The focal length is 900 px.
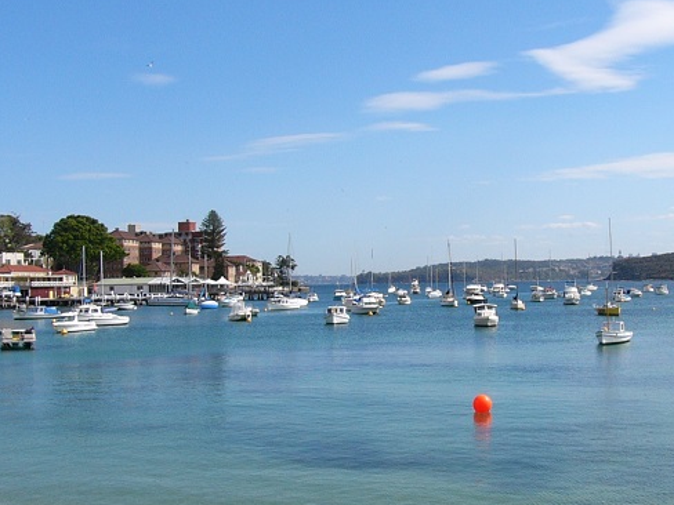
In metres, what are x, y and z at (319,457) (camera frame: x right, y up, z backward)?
(-0.45, -5.41, -23.48)

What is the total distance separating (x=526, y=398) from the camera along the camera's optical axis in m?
34.7

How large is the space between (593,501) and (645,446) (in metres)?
6.73

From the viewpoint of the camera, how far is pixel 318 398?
36.2m

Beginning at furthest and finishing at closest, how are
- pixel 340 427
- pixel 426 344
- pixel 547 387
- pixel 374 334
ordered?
pixel 374 334, pixel 426 344, pixel 547 387, pixel 340 427

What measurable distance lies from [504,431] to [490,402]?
3.44m

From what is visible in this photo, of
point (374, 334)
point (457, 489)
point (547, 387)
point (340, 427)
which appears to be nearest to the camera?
point (457, 489)

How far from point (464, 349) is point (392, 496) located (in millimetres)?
41216

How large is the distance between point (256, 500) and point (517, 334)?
2260 inches

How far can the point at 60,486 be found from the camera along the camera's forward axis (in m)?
21.0

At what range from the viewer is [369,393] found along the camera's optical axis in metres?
37.0

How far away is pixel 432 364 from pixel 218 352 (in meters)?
18.0

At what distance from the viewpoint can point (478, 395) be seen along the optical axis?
32.8 meters

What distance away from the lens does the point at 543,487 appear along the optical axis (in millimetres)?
19417

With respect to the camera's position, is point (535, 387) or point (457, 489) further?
point (535, 387)

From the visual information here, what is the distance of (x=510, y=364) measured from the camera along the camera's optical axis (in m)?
48.6

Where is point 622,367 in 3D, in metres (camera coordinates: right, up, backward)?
(14.94, -6.06, -45.92)

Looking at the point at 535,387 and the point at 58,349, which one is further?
the point at 58,349

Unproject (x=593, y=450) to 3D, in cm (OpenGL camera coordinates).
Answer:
(688, -534, -2350)

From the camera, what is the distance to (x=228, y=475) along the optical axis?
2172 centimetres

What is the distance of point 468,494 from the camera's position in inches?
748

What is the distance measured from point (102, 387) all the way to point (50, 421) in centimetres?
1038

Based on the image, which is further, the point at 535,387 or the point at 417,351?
the point at 417,351
